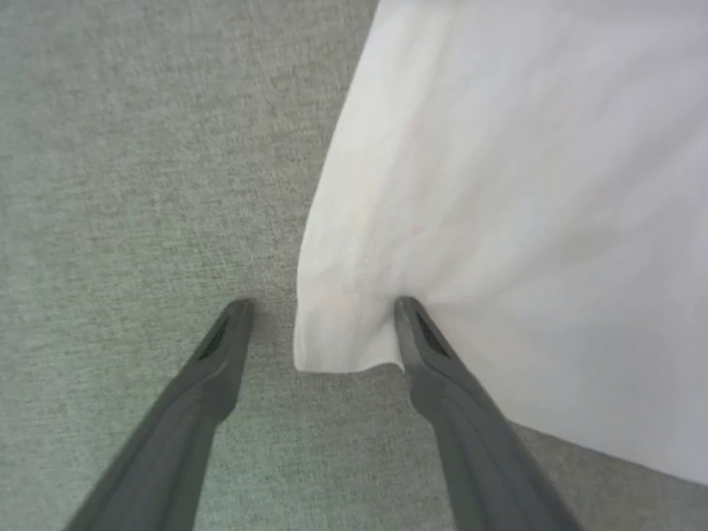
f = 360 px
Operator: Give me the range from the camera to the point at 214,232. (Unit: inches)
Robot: 3.6
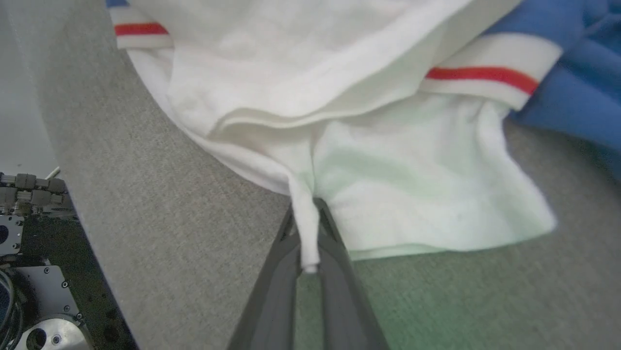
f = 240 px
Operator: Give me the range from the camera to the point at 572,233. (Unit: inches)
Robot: 3.3
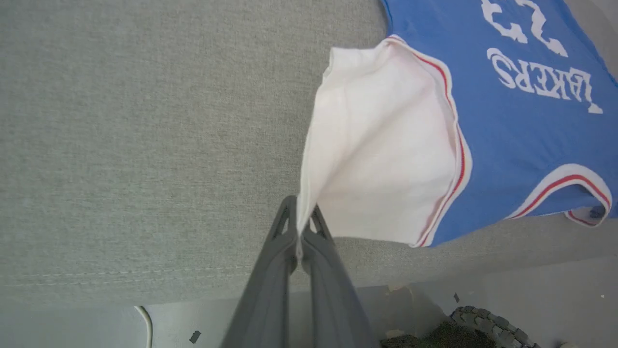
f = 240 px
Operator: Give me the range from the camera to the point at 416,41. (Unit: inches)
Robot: 7.4
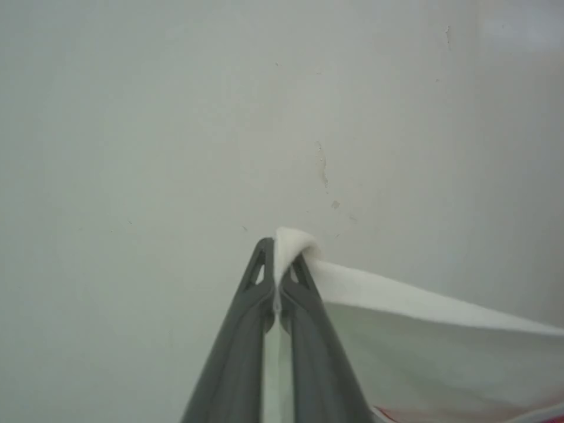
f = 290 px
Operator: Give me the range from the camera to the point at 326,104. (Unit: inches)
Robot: 22.0
